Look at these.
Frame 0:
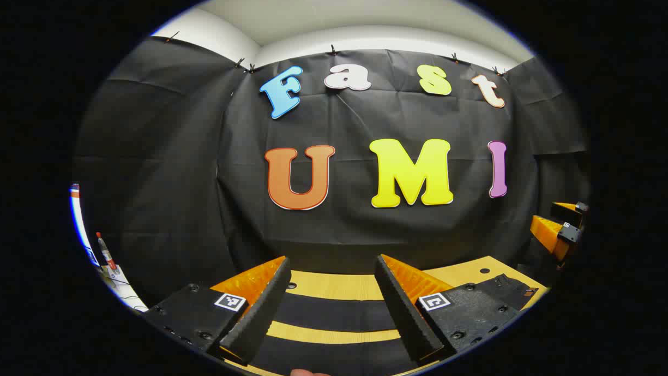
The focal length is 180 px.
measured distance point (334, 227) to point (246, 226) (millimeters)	429
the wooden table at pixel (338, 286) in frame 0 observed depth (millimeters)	616
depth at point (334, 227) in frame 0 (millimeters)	733
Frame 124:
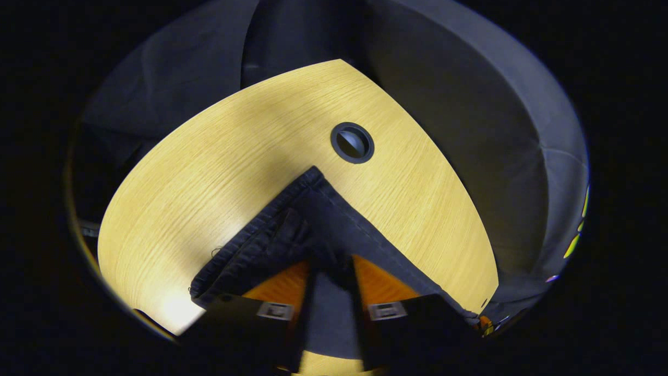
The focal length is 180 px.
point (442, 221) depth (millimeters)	284
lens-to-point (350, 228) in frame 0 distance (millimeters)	719
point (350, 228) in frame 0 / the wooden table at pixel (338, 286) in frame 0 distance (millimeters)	287
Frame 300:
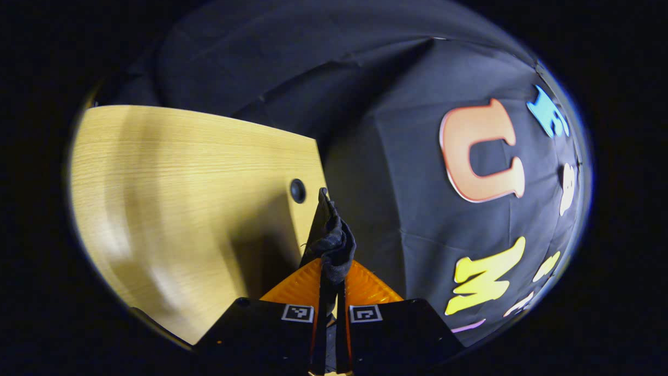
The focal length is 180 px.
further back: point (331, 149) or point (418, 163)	point (331, 149)
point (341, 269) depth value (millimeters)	104
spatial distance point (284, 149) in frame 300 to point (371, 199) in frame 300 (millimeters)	271
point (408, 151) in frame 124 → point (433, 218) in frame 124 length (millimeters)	144
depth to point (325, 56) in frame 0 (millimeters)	835
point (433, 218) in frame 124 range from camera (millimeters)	273
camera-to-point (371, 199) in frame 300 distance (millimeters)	471
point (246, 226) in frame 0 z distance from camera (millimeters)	758
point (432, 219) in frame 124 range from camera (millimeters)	271
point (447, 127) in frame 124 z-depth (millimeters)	278
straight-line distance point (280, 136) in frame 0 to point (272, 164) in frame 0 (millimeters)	163
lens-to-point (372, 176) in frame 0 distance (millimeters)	714
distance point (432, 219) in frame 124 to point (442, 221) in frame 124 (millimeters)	37
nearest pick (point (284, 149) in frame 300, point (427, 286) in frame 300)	point (284, 149) in frame 300
